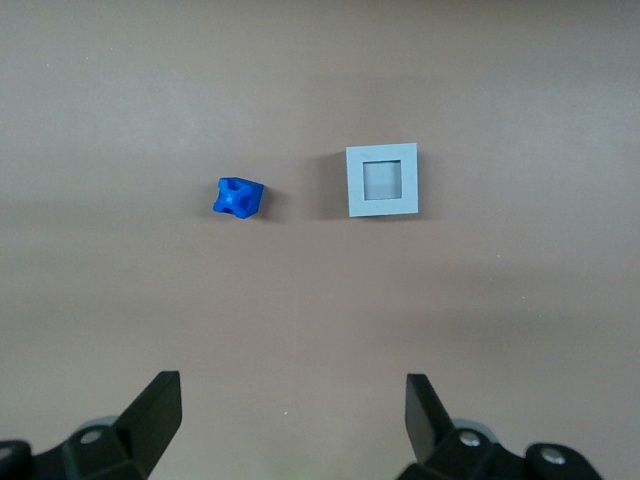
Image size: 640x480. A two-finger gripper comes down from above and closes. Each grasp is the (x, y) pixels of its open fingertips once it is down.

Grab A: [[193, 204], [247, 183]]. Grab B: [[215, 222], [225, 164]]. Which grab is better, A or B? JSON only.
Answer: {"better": "B", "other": "finger_hits_object"}

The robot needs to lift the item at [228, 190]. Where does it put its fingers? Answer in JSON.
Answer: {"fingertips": [[227, 223], [243, 171]]}

